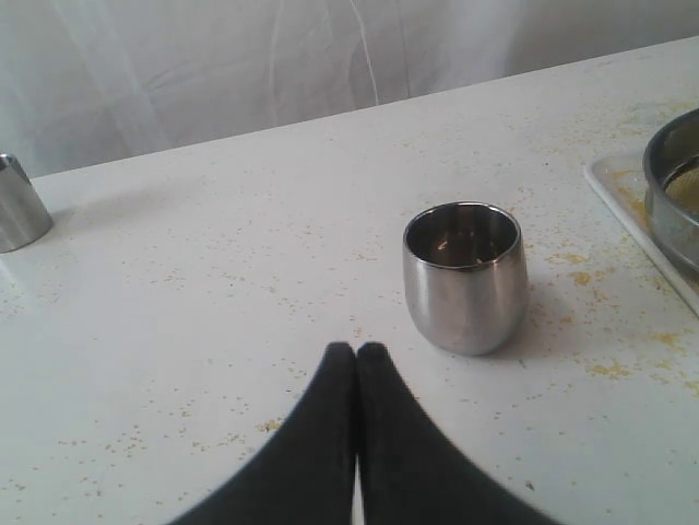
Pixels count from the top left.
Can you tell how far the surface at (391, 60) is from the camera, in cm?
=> 75.4
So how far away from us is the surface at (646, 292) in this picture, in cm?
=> 34.3
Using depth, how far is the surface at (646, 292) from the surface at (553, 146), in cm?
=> 22.6
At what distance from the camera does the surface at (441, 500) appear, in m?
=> 0.063
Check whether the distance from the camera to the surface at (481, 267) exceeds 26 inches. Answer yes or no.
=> No.
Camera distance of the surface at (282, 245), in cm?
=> 46.4
